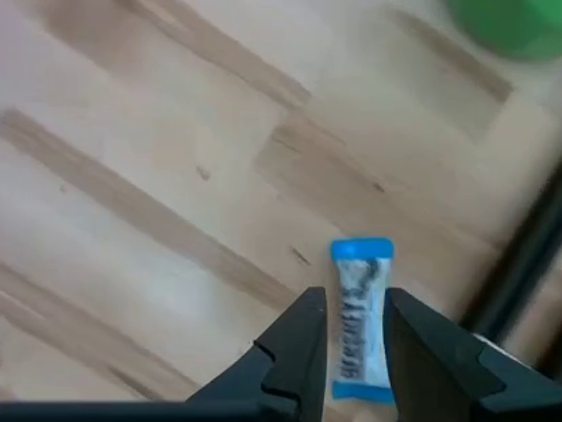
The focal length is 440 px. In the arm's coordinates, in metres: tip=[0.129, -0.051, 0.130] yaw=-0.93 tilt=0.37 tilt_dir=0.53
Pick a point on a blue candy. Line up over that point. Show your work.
Blue candy: at (360, 319)
Spot straight below the gripper: (332, 271)
Error right in the image ~ 0.014 m
Error up in the image ~ -0.025 m
Image right, in the arm's axes = (cos(yaw), sin(yaw)) = (cos(-0.93), sin(-0.93)) = (0.598, -0.802)
Image up, in the arm's axes = (-sin(yaw), cos(yaw)) = (0.802, 0.598)
Move = error right * image right + error up * image up = 0.014 * (0.598, -0.802) + (-0.025) * (0.802, 0.598) = (-0.012, -0.026) m
New position = tip + move = (0.129, -0.051) + (-0.012, -0.026) = (0.117, -0.077) m
Distance to move = sqrt((-0.012)**2 + (-0.026)**2) = 0.029 m
Lined up already (within 0.02 m)? 0.029 >= 0.02, so no
